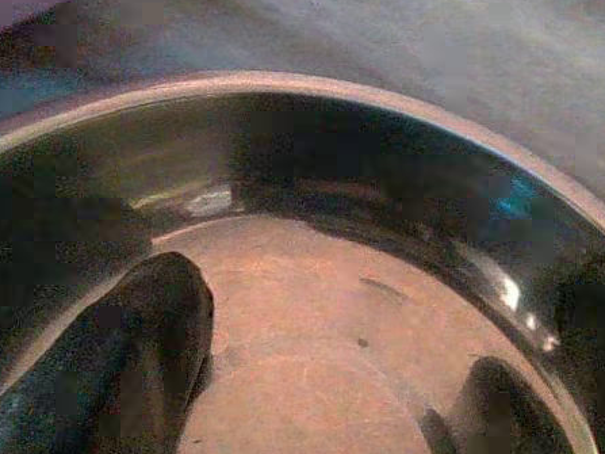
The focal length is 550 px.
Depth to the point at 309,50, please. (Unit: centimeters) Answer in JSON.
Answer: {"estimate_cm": 15.5}
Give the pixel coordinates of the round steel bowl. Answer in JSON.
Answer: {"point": [351, 142]}
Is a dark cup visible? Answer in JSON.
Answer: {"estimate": false}
